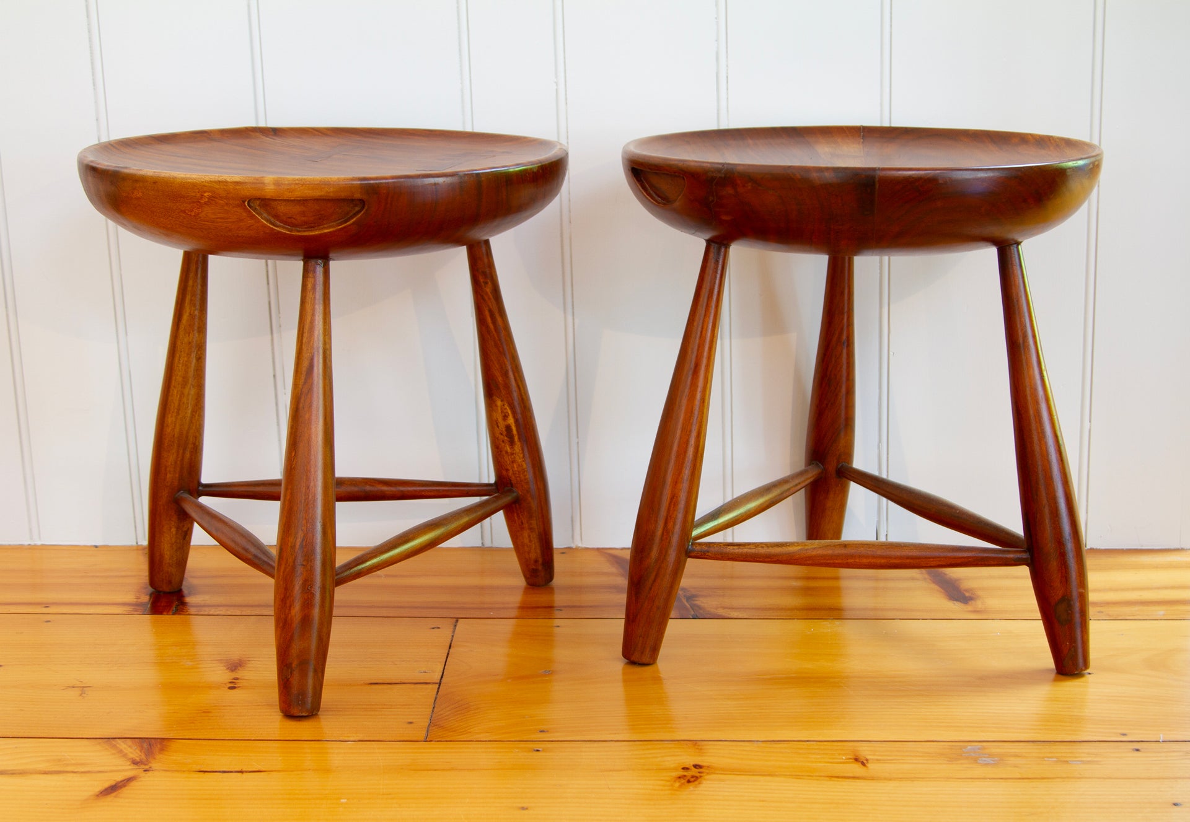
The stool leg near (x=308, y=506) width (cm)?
approximately 3.7 cm
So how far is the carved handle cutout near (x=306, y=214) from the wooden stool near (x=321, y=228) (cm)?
approximately 1.5 cm
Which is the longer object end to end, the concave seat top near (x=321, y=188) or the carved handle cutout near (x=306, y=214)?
the concave seat top
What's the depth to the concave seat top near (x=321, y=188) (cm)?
approximately 110.6 cm
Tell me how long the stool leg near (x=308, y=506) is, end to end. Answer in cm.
approximately 33.8 cm
